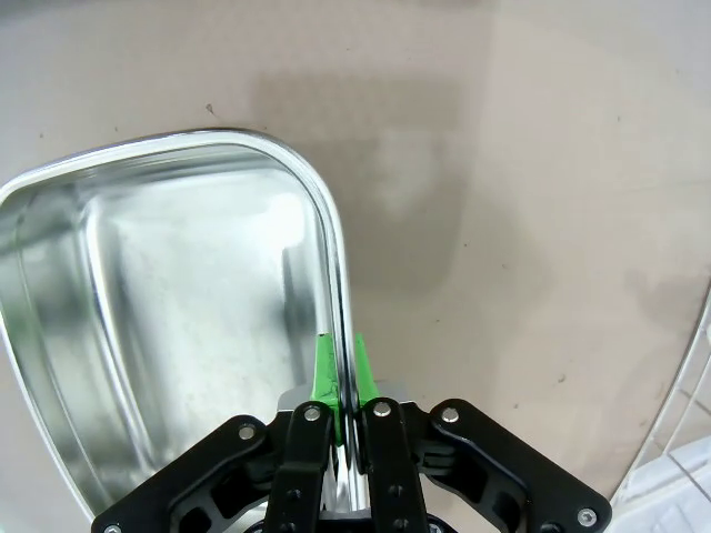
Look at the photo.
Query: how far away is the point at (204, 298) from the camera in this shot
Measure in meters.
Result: about 0.163 m
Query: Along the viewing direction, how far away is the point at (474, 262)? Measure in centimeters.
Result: about 15.9 cm
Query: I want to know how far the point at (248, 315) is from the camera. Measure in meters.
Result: about 0.166 m
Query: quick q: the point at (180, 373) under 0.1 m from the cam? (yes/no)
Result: no
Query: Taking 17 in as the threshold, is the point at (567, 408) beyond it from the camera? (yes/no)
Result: no
